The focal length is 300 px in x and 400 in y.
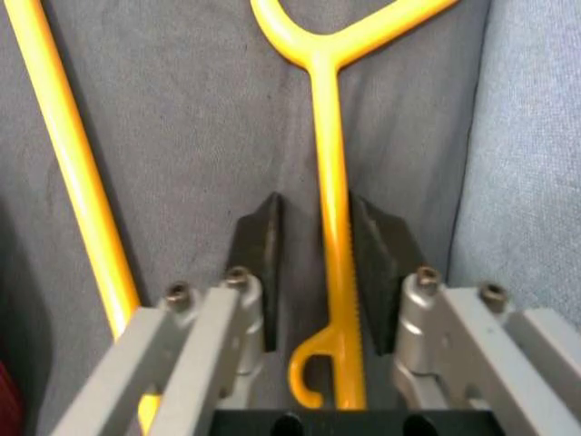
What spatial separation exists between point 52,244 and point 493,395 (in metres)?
0.166

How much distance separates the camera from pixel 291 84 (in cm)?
13.6

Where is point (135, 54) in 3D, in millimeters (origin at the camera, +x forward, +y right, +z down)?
(127, -66, -53)

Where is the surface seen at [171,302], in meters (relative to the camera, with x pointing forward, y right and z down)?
(0.079, -0.032, 0.017)

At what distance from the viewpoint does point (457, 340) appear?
7.1 centimetres

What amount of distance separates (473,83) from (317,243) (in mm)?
99

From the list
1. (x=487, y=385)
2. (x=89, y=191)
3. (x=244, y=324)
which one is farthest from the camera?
(x=89, y=191)

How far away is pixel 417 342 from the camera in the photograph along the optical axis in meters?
0.085

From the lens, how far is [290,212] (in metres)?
0.142

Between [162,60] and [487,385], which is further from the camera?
[162,60]

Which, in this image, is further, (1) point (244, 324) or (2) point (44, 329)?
(2) point (44, 329)

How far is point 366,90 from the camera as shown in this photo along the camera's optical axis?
0.139m

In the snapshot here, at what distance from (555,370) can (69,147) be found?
0.550 feet

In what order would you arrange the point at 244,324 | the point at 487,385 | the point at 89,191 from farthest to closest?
the point at 89,191 > the point at 244,324 > the point at 487,385

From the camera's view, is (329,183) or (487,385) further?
(329,183)

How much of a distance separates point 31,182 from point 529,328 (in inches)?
7.27

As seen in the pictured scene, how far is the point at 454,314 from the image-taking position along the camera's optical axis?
72 mm

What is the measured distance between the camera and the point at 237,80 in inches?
5.21

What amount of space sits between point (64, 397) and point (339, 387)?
130mm

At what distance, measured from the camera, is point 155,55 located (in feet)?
0.414

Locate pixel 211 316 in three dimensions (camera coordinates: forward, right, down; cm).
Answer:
(7.2, -1.9, 1.8)

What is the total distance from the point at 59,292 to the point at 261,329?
0.346 ft

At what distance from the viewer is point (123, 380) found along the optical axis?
6.1 centimetres
